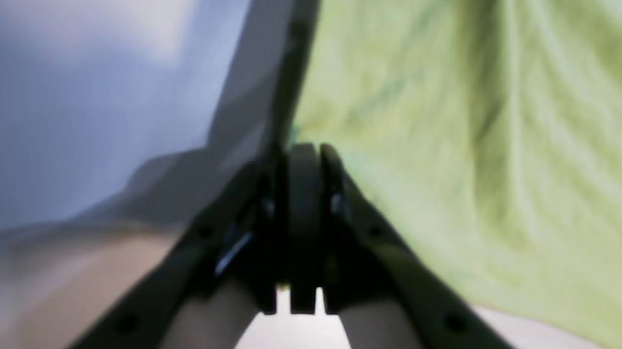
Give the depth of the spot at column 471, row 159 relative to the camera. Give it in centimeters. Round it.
Its depth is about 17 cm.

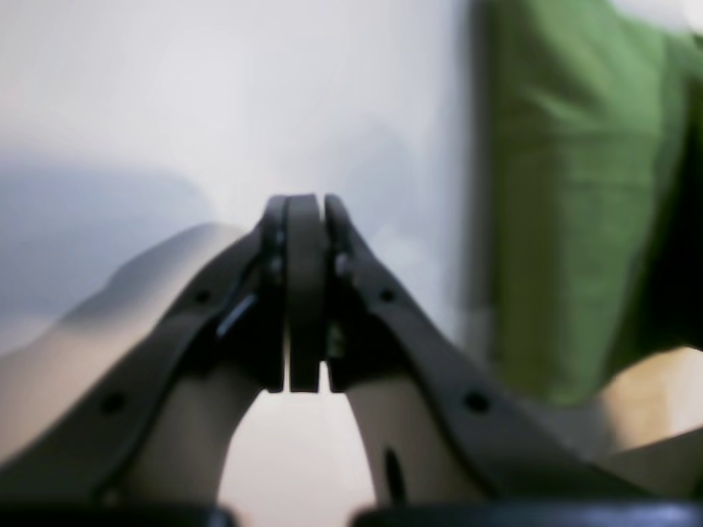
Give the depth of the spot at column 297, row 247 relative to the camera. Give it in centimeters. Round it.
Its depth is about 10 cm.

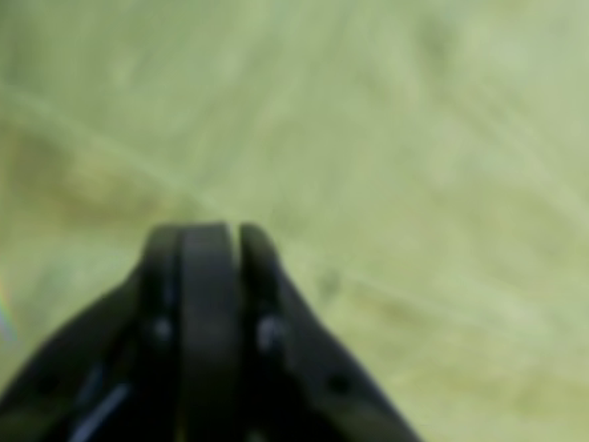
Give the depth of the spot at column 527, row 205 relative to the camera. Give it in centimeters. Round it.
Its depth is about 22 cm.

